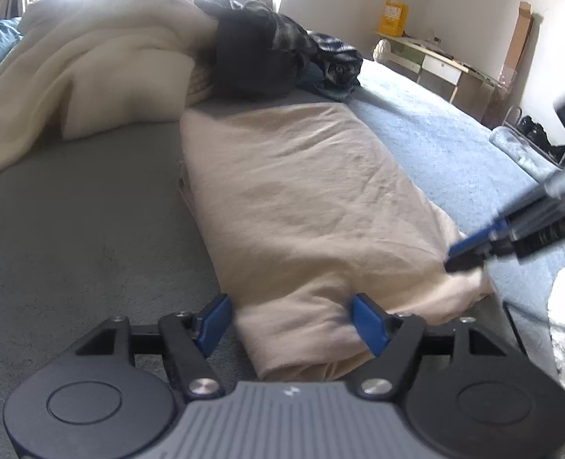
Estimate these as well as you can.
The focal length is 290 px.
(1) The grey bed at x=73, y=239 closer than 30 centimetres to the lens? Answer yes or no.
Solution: yes
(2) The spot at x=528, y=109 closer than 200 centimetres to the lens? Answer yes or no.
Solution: yes
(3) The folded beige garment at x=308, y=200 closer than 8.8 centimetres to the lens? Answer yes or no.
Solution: no
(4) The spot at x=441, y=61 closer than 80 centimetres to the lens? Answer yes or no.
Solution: no
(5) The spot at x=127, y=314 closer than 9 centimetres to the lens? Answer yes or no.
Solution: no
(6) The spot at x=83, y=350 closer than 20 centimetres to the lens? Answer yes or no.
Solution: yes
